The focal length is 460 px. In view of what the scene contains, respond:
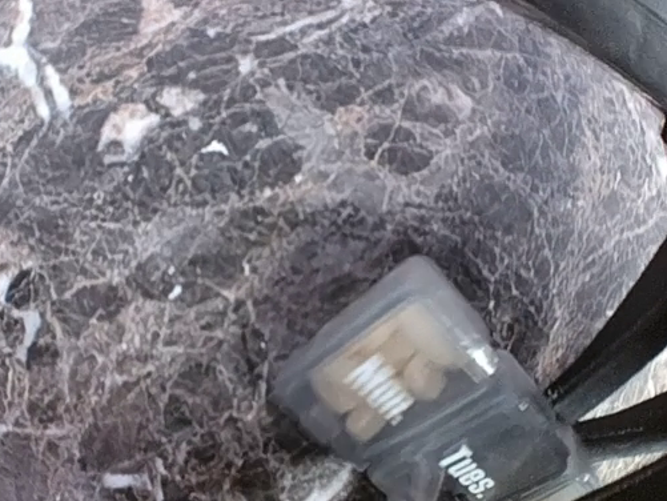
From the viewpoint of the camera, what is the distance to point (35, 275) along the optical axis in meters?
0.088

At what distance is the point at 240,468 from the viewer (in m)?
0.096

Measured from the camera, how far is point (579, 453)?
10.3cm

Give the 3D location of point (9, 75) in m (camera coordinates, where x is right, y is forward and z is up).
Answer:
(-0.083, 0.092, 0.047)

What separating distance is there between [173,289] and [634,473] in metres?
0.101

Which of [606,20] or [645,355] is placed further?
[645,355]

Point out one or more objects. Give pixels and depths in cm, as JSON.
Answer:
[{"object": "containers", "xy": [433, 411], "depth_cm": 8.9}]

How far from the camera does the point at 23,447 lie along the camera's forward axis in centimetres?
8.1

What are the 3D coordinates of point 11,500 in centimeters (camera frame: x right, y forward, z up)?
(-7.6, 7.7, -5.8)

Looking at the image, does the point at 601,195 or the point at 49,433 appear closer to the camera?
the point at 49,433

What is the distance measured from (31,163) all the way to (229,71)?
0.179 feet

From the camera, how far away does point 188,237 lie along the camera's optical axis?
101 mm

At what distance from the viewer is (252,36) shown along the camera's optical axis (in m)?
0.113

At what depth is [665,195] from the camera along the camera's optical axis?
16.0 centimetres

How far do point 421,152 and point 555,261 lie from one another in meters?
0.055

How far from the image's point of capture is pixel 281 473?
9.8 cm

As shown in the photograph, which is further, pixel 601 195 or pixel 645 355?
pixel 601 195
